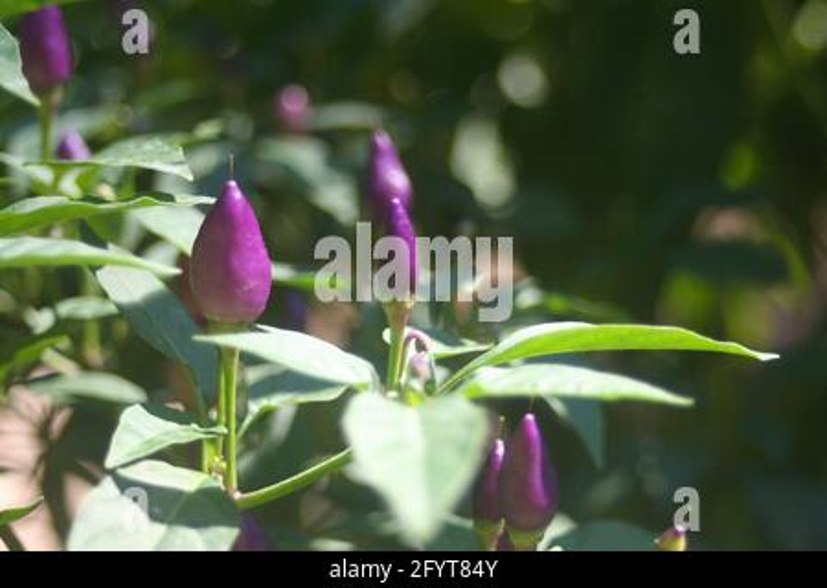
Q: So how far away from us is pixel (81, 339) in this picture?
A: I'd say 50.2 centimetres.
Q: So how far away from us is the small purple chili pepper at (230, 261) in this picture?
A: I'd say 37.0 centimetres.
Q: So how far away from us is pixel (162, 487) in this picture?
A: I'd say 37.7 centimetres.
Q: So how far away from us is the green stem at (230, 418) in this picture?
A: I'd say 38.5 centimetres.
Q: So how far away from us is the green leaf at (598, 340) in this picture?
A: I'd say 36.2 centimetres.
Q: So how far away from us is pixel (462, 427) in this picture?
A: I'd say 31.7 centimetres.
